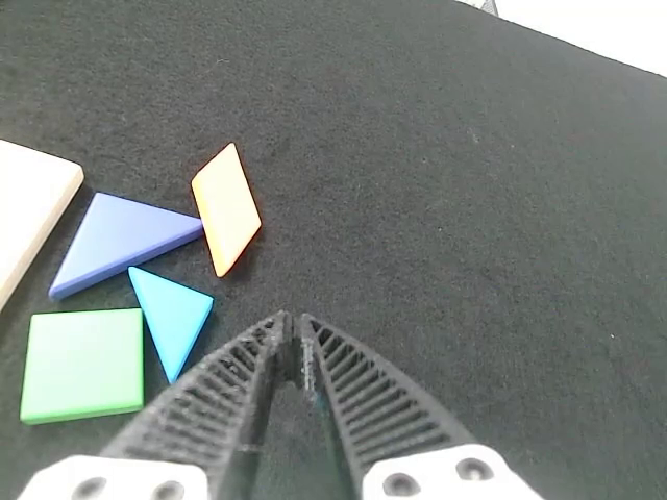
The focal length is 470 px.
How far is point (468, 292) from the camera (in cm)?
22.9
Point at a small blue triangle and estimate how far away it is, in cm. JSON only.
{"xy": [172, 313], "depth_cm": 17.8}
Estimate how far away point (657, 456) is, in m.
0.215
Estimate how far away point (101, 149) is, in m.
0.210
